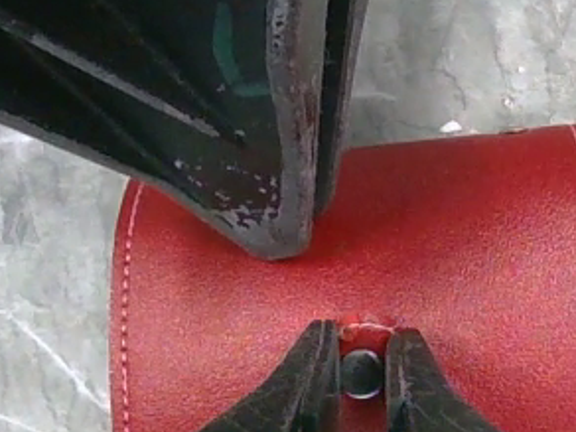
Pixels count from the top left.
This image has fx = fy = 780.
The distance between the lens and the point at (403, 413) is 9.8 cm.
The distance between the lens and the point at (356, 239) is 16.0 cm.
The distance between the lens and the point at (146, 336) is 15.9 cm.
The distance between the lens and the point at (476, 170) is 16.3 cm.
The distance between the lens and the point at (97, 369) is 20.2 cm.
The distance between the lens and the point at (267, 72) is 10.3 cm.
